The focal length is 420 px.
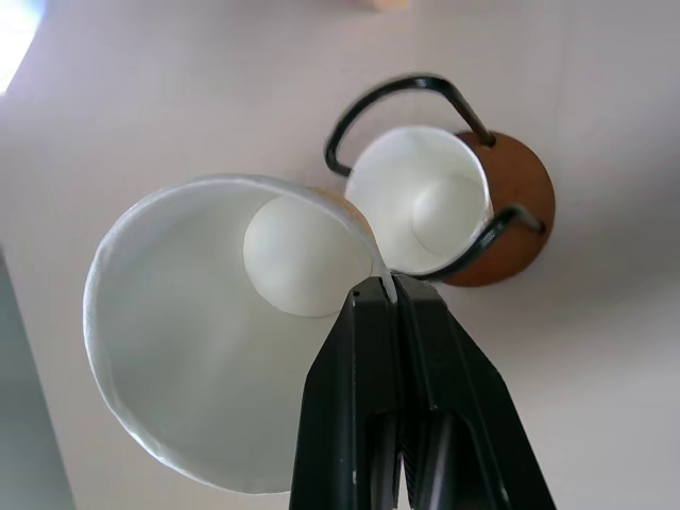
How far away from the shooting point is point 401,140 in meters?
0.22

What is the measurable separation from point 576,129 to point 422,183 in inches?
3.83

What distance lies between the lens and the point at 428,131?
0.680 feet

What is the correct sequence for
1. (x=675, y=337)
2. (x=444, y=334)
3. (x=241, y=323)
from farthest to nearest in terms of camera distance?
(x=675, y=337) > (x=241, y=323) > (x=444, y=334)

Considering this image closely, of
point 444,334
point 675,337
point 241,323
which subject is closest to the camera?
point 444,334

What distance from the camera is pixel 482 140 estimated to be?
0.866 ft

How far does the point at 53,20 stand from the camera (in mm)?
558

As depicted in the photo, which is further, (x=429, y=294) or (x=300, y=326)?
(x=300, y=326)

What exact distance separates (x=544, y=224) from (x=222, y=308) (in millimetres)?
197

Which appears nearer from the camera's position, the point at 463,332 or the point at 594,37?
the point at 463,332

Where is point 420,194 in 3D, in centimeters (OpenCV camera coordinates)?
(5.2, -4.1, 26.8)

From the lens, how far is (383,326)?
7.2 centimetres

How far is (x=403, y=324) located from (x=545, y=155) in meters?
0.23

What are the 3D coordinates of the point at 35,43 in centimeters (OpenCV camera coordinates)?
(-43.1, -30.8, 58.6)

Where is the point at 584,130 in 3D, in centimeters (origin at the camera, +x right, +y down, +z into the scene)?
(14.7, -7.7, 24.7)

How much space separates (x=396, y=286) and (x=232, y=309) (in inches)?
3.28

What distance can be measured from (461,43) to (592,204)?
0.14 m

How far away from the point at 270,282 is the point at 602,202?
0.664 feet

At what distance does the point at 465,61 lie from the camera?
0.916ft

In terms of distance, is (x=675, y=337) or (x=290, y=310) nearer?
(x=290, y=310)

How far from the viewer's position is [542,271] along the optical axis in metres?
0.26

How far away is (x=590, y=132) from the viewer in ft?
0.81

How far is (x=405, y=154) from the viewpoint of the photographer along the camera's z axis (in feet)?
0.76
